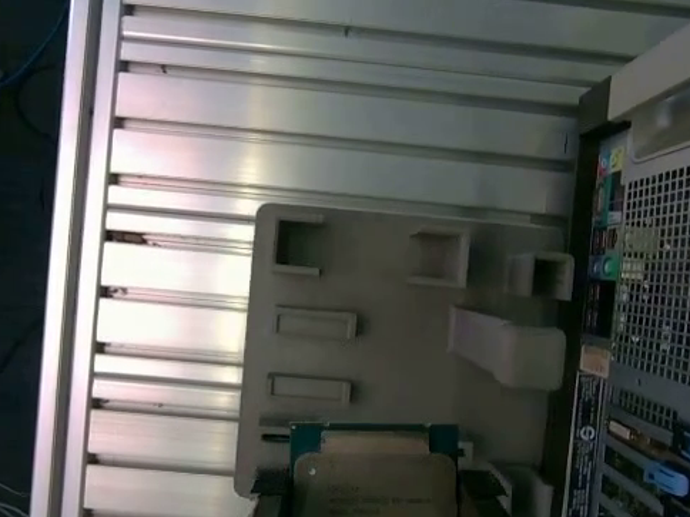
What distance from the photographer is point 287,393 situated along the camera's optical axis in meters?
0.380

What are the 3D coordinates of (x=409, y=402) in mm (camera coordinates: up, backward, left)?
(-101, -393, -45)

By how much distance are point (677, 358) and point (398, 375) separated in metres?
0.174

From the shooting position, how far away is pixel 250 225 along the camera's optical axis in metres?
0.397

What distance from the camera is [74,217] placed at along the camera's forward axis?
39.1 centimetres

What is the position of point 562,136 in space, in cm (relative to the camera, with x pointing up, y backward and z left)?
(8.7, -40.5, -15.5)

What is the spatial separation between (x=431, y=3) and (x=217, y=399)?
1.045 ft

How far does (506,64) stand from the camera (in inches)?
15.93

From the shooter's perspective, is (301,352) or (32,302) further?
(32,302)

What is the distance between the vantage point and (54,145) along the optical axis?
1191 millimetres

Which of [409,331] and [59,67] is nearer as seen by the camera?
[409,331]

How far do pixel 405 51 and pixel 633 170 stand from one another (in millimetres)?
172

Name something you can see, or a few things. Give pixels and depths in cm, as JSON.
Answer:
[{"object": "slatted aluminium tabletop", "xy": [311, 98], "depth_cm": 39.9}, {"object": "grey plastic fixture plate", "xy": [369, 326], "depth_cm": 39.2}, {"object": "cpu", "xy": [375, 512], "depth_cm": 14.1}, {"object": "case", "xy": [683, 284], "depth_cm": 28.3}]

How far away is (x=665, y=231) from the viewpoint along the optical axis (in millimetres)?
309

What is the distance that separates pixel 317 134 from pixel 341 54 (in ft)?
0.194

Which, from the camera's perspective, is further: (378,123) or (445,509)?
(378,123)

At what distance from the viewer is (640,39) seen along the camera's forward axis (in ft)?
1.334

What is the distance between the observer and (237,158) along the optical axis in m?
0.397
